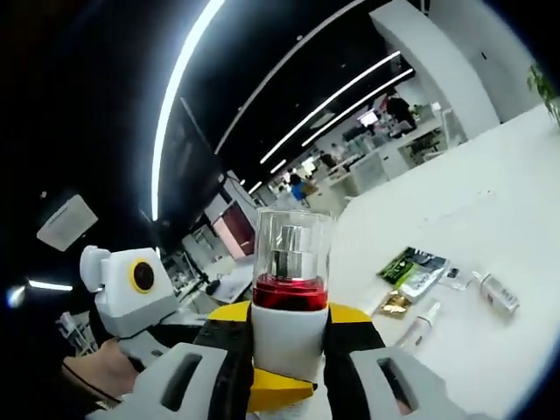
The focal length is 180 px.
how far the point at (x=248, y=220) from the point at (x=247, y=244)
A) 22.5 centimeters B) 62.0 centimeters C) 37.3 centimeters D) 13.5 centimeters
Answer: D)
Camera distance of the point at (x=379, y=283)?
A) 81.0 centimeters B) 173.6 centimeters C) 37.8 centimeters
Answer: C)
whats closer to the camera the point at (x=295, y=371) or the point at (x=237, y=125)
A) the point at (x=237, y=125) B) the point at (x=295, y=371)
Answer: B)
